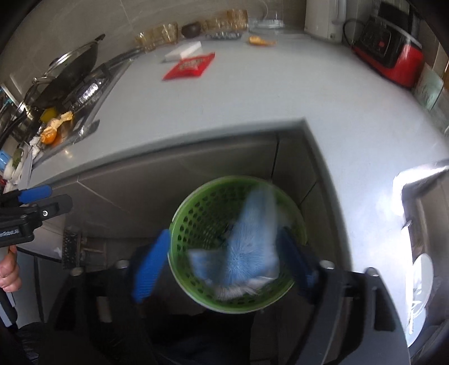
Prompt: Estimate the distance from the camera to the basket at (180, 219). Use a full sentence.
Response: In this image, the depth of the basket at (180, 219) is roughly 34.3 cm.

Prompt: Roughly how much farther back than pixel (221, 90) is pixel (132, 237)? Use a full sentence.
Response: The camera's distance to pixel (132, 237) is greater than its distance to pixel (221, 90) by 76.3 cm.

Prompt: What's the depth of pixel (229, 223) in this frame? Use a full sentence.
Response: From the viewpoint of this photo, pixel (229, 223) is 55.5 cm away.

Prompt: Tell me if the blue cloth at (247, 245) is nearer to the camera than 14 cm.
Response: no

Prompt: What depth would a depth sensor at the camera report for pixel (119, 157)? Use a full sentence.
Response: By my estimate, pixel (119, 157) is 24.6 cm from the camera.

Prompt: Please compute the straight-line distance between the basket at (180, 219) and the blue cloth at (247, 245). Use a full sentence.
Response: The estimated distance from the blue cloth at (247, 245) to the basket at (180, 219) is 18.1 cm.

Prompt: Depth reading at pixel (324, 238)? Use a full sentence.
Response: The distance from the camera to pixel (324, 238) is 21.0 cm.

